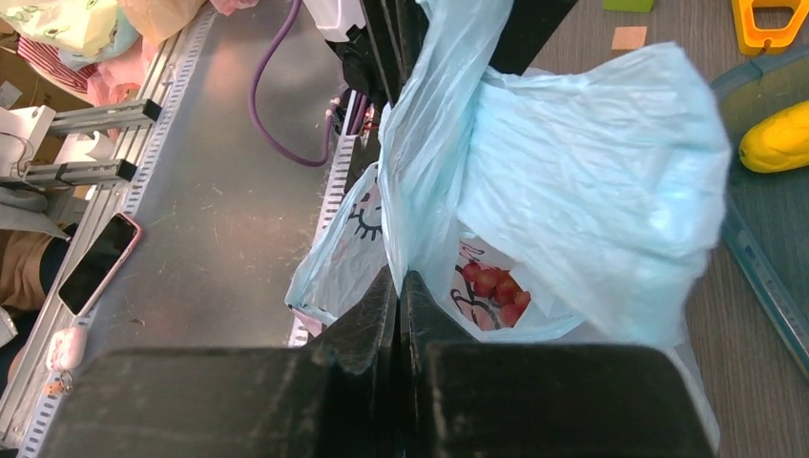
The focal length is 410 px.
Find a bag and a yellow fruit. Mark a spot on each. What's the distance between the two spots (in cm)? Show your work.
Bag: at (551, 176), depth ≈ 11.5 cm
Yellow fruit: at (774, 148), depth ≈ 33.2 cm
Gap across the image ≈ 26.3 cm
Depth gap = 33.2 − 11.5 = 21.7 cm
Straight-line distance = √(gap across the image² + depth gap²) = √(26.3² + 21.7²) = 34.1 cm
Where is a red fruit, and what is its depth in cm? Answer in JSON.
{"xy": [507, 309], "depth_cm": 37.8}
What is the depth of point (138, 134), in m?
0.710
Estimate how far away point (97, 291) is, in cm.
59.0
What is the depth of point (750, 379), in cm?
31.4
